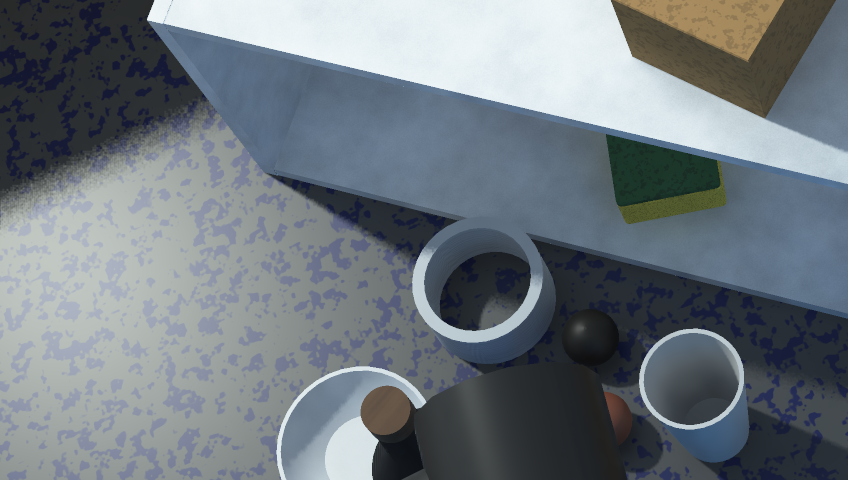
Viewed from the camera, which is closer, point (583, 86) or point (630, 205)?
point (583, 86)

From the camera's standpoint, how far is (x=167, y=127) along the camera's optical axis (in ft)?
6.417

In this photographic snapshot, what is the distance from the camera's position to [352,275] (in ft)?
6.157

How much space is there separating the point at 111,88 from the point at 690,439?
56.0 centimetres

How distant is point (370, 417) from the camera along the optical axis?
150.9 centimetres

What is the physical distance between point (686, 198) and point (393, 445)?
0.367 meters

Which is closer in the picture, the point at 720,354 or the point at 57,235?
the point at 720,354

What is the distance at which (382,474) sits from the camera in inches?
62.67

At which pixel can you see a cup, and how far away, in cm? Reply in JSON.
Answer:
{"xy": [698, 392], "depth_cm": 176.4}

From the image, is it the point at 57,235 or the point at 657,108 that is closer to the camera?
the point at 657,108

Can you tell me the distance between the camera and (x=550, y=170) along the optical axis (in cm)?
185.6

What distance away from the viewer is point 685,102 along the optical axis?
62.01 inches

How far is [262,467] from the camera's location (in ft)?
6.037

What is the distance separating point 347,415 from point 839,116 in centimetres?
45.9

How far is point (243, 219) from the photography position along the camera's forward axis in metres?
1.913

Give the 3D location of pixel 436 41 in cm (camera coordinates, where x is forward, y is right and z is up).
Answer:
(163.0, 0.8, 12.5)

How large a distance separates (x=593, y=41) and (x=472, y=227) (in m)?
0.250

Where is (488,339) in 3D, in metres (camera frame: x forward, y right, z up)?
(1.782, 0.044, -0.068)
